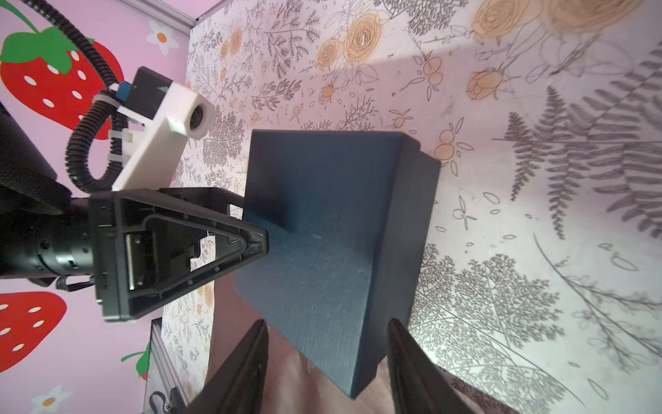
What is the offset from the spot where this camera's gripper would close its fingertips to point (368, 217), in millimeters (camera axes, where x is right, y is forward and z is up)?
(22, 24, 43)

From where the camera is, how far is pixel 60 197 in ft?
0.52

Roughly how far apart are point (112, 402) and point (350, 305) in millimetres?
903

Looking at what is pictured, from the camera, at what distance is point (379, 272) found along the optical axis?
0.12 m

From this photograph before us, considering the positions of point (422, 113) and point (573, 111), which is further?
point (422, 113)

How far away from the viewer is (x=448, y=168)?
0.16 m

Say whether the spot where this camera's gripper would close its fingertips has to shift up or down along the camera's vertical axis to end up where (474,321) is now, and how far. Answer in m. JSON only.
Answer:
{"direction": "down", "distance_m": 0.022}

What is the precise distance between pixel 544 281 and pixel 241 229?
0.18 metres

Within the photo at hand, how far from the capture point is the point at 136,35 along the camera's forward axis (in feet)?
1.66

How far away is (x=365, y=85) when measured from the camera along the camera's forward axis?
0.690 ft

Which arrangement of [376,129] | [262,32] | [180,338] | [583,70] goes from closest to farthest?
[583,70], [376,129], [262,32], [180,338]

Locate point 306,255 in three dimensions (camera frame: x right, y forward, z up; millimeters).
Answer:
(-14, 146, -31)

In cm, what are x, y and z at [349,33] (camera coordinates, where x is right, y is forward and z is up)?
(2.1, 22.5, 15.2)

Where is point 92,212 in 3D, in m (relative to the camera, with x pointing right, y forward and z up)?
(-0.134, 0.132, -0.006)

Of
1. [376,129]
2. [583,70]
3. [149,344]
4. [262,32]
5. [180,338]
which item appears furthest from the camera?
[149,344]

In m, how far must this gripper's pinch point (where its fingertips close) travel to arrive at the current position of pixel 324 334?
0.04

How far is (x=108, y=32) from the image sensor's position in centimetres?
47.4

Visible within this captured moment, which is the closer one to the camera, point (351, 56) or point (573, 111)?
point (573, 111)

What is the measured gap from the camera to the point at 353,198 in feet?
0.41

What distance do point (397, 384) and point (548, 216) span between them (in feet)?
0.40

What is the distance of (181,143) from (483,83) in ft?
0.74

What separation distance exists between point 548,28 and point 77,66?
71.1 centimetres

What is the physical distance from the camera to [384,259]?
0.390ft

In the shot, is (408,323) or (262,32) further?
(262,32)

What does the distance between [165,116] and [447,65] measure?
0.671 feet

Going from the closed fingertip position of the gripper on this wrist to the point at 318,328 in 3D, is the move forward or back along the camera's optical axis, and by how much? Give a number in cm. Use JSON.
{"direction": "forward", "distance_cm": 4.3}

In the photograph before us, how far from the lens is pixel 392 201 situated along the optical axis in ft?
0.37
